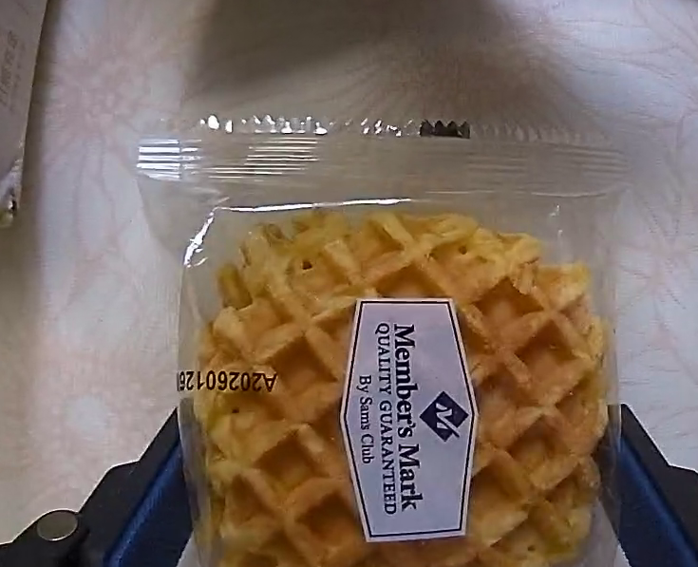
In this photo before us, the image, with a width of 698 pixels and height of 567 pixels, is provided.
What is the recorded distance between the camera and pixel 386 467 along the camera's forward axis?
3.40 inches

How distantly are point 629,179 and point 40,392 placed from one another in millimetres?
143

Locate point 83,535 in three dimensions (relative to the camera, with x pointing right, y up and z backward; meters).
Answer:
(-0.040, -0.037, -0.075)

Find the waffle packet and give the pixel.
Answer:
(384, 428)

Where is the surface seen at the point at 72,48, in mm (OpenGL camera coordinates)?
(-70, 57, -126)

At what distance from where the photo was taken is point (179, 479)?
9.4cm

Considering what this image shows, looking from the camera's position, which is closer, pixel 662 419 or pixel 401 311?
pixel 401 311

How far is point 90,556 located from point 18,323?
0.217 feet

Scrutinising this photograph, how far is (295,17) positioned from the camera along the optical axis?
0.13m

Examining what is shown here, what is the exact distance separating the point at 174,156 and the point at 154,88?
19mm

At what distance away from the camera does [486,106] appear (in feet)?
0.41

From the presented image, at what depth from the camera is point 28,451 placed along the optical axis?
0.11m

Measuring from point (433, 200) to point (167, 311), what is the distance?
5.9 cm

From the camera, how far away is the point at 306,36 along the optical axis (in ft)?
0.41

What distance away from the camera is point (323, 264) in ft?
0.32

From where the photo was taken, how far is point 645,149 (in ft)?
0.41

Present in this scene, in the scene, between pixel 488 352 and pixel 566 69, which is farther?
pixel 566 69
